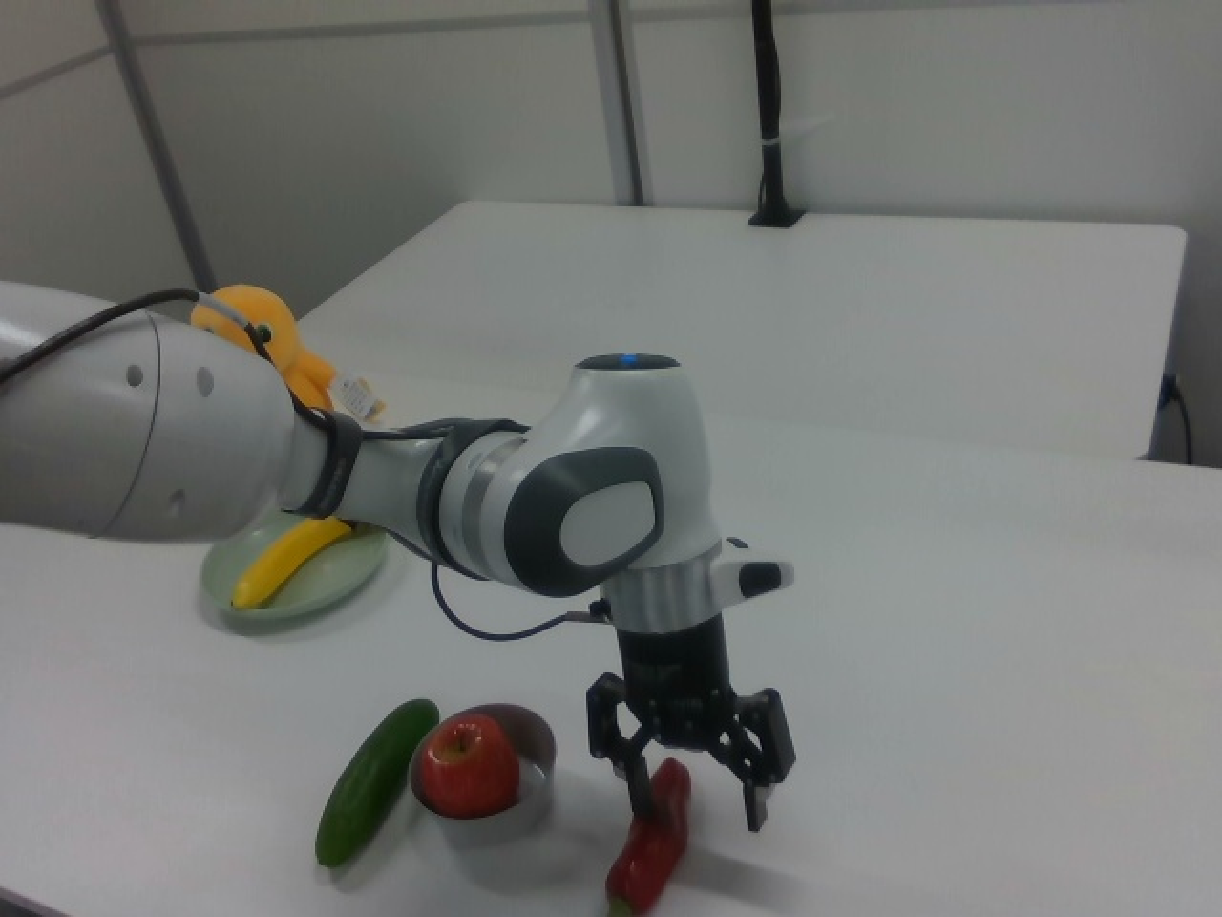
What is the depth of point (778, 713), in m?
0.793
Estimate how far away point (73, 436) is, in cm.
48.8
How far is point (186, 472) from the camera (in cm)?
51.5
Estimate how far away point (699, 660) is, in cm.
77.2
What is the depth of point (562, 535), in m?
0.664
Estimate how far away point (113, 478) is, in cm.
50.4
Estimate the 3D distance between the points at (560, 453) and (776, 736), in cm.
26.1
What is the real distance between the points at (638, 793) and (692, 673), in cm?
13.8
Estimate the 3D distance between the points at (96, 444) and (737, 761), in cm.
48.2
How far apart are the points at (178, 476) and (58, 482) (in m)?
0.048
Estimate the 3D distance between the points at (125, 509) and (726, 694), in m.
0.430
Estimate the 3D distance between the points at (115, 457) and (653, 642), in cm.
38.3
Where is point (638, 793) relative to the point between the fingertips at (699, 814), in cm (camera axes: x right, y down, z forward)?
-4.4, -1.3, 0.9
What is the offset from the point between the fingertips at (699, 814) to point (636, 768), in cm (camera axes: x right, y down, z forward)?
-4.6, -3.2, 0.7
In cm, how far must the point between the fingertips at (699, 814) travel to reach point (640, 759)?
5.8
